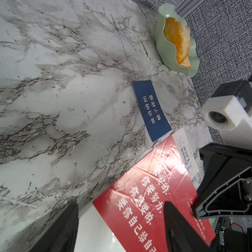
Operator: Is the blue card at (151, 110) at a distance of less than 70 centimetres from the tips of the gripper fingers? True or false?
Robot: True
